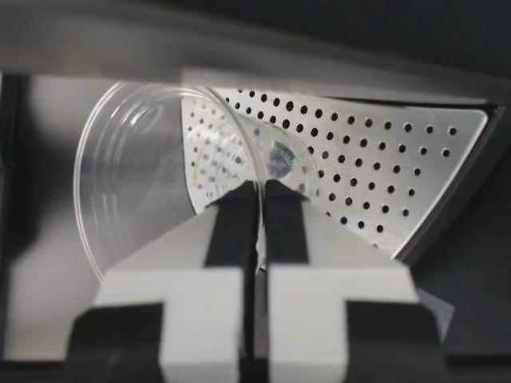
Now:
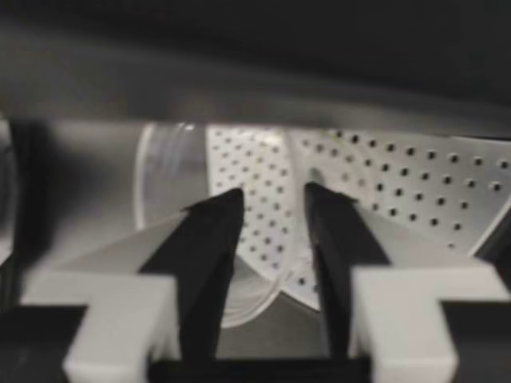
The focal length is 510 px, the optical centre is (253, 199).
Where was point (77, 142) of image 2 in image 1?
[57, 139]
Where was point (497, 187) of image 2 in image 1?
[446, 153]
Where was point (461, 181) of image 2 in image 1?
[413, 151]
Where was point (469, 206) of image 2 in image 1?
[421, 174]
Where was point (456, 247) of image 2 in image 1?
[411, 215]
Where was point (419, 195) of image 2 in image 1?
[376, 167]
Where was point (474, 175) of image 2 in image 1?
[425, 144]
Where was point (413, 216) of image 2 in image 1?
[372, 188]
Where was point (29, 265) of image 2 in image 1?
[16, 263]
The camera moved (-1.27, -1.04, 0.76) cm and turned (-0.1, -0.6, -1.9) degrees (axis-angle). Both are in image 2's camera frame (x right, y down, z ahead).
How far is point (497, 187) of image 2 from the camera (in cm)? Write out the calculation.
Same point in image 1: (446, 153)
Lens distortion: small
With the camera's turn undone = (446, 153) rotated by (0.1, 0.6, 1.9) degrees = (454, 158)
Shift in x = 454 - 497 = -43 px
Pixels from centre = 454 - 253 = 201 px
Depth = (focal length * move right - pixels from centre * move ahead) / shift = (510 * (-1.27) - 201 * 0.76) / (-43) = (-647.7 - 152.76) / (-43) = -800.46 / (-43) = 18.6 cm
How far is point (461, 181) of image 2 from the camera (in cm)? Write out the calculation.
Same point in image 1: (413, 151)
Lens distortion: small
With the camera's turn undone = (413, 151) rotated by (0.1, 0.6, 1.9) degrees = (420, 155)
Shift in x = 420 - 461 = -41 px
Pixels from centre = 420 - 253 = 167 px
Depth = (focal length * move right - pixels from centre * move ahead) / shift = (510 * (-1.27) - 167 * 0.76) / (-41) = (-647.7 - 126.92) / (-41) = -774.62 / (-41) = 18.9 cm
